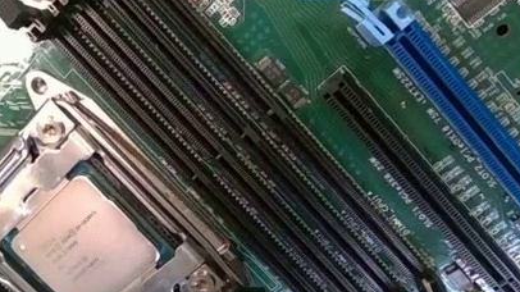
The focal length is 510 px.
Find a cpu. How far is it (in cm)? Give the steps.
Position in the image: (86, 245)
Opposite edges: (43, 207), (123, 288)
Apparent span = √((123 − 43)² + (288 − 207)²) = 114 px
Real span ≈ 3.9 cm
Distance = focal length × real span / apparent span = 510 × 3.9 / 114 = 17.4 cm
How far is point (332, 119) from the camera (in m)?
0.147
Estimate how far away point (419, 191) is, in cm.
13.8
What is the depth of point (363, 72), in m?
0.140
